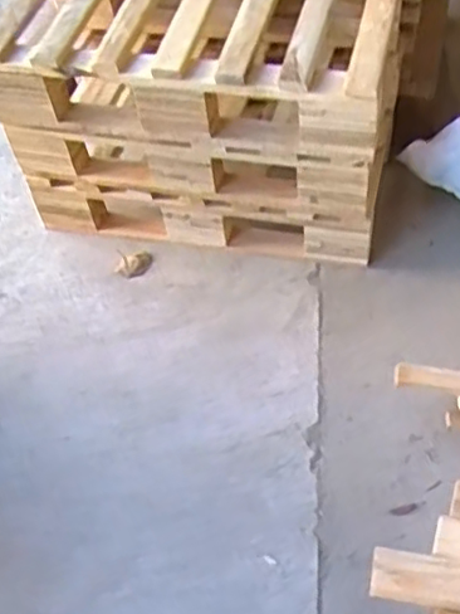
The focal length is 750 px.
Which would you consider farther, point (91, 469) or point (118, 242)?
point (118, 242)

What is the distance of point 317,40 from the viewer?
1.223m

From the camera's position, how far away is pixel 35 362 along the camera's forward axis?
1342 millimetres

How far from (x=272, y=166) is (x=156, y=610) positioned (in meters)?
0.746

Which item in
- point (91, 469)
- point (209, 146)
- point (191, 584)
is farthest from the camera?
point (209, 146)

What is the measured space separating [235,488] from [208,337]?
1.017 ft

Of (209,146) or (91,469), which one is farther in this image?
(209,146)

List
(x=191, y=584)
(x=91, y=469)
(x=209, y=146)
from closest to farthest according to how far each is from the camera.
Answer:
(x=191, y=584) → (x=91, y=469) → (x=209, y=146)

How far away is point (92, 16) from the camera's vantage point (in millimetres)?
1476

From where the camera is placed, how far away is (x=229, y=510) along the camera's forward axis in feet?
3.674

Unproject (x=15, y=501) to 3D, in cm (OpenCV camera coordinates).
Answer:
(-32.9, 29.9, 116.8)

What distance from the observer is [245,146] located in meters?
1.305

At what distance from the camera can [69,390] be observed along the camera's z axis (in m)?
1.289

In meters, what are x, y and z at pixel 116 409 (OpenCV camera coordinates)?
(-0.188, 0.170, 1.256)

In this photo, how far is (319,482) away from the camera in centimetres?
113.8

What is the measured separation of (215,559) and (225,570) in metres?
0.022

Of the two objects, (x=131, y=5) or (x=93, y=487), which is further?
(x=131, y=5)

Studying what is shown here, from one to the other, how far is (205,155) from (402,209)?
0.439 metres

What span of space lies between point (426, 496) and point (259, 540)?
0.837ft

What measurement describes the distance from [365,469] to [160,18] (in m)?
0.912

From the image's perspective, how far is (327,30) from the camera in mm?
1274

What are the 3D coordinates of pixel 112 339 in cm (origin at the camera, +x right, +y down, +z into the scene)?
(-21.2, 5.8, 137.4)

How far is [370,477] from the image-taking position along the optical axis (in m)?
1.131
